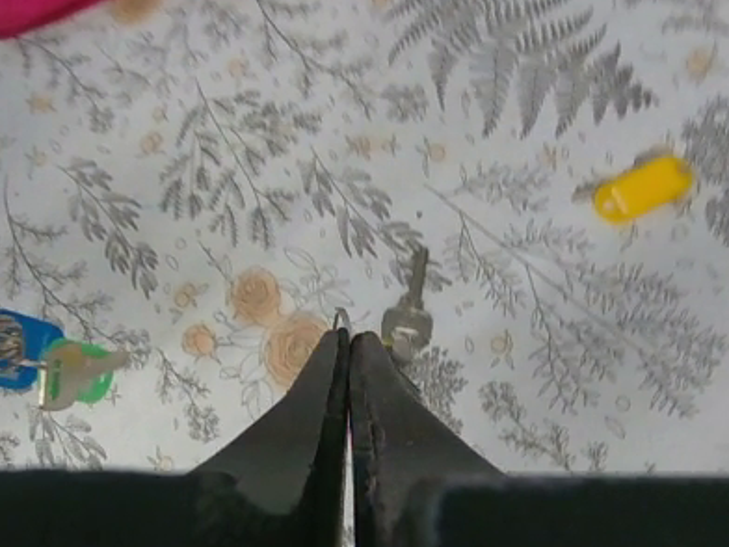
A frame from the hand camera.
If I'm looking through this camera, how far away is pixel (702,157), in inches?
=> 14.1in
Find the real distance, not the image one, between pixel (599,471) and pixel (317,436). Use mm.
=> 272mm
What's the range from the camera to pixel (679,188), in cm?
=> 34.9cm
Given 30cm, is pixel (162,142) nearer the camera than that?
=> No
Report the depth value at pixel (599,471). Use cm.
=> 33.0cm
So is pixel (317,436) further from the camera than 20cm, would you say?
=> No
